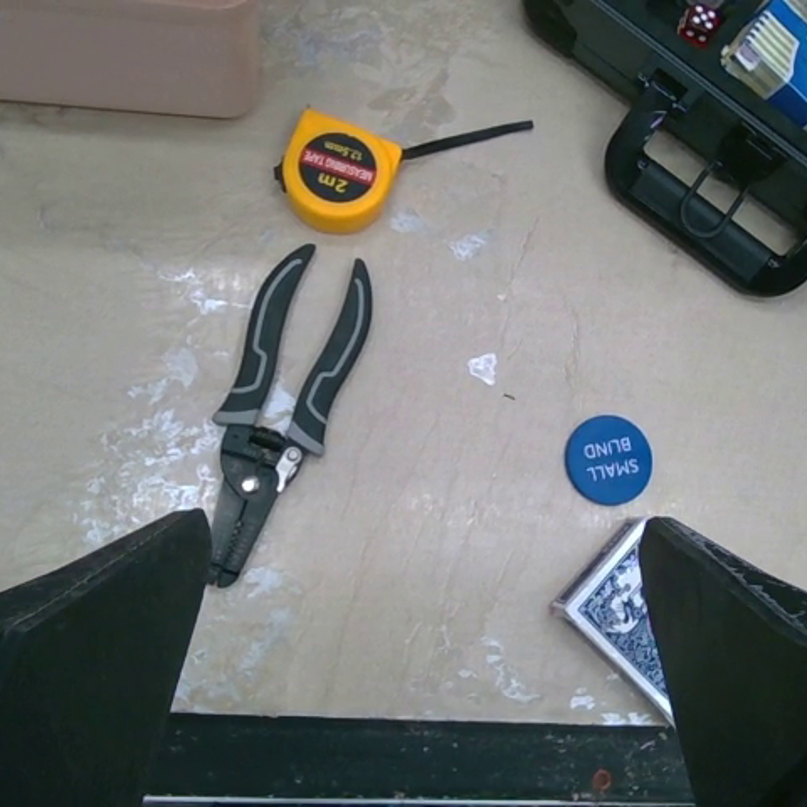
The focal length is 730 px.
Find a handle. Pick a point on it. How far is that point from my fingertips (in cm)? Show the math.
Where the fingertips would meet: pixel (423, 527), depth ~ 14.8 cm
Handle: pixel (353, 320), depth ~ 37.3 cm
Ahead = object depth - fingertip depth = 37.3 - 14.8 = 22.5 cm
Right of the fingertips ~ -4.7 cm
Down from the fingertips ~ -6.9 cm
Distance = sqrt(ahead**2 + right**2 + down**2) = sqrt(22.5**2 + (-4.7)**2 + (-6.9)**2) = 24.0 cm
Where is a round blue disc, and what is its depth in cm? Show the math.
Pixel: (606, 453)
Edge pixels: (608, 416), (608, 505)
Size in the image = 505 - 416 = 89 px
True size ~ 4.8 cm
Distance = focal length * true size / size in the image = 730 * 4.8 / 89 = 39.4 cm
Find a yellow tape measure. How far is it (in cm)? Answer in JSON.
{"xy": [338, 167], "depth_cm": 37.8}
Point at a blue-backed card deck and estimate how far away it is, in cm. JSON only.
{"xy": [601, 606], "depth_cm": 36.1}
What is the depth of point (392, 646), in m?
0.36
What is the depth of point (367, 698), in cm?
35.0
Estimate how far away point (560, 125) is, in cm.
43.1
